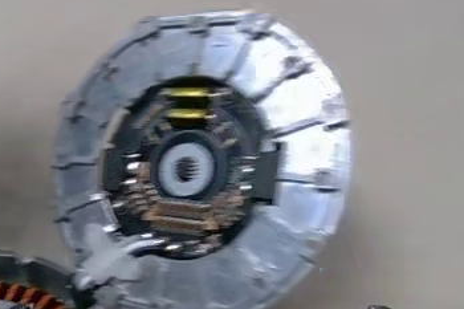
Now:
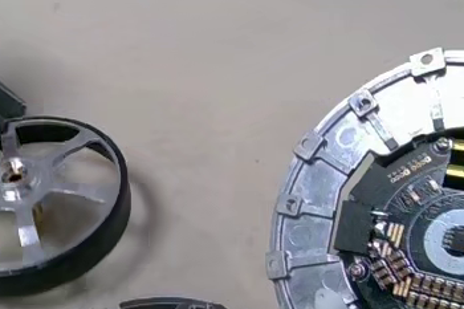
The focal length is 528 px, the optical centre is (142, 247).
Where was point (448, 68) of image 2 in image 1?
[161, 31]
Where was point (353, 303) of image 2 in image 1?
[116, 231]
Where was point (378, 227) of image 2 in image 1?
[130, 167]
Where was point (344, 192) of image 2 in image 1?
[102, 142]
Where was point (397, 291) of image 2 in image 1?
[145, 216]
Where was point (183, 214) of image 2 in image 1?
[18, 188]
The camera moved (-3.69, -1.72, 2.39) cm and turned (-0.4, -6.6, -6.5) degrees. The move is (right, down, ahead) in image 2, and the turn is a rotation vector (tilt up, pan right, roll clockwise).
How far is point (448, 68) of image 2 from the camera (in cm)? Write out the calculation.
In image 1: (161, 31)
Lens distortion: too large to triangulate
Depth ≈ 10.9 cm
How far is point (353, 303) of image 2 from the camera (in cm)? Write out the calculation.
In image 1: (116, 231)
Lens distortion: small
Without the rotation = (116, 231) rotated by (0.4, 6.6, 6.5) degrees = (179, 228)
Disparity in x = 179 - 353 = -174 px
Pixels from centre = 179 - 142 = 37 px
Depth = (focal length × move right - pixels from centre × move ahead) / disparity = (528 × (-3.69) - 37 × 2.39) / (-174) = (-1948.32 - 88.43) / (-174) = -2036.75 / (-174) = 11.7 cm
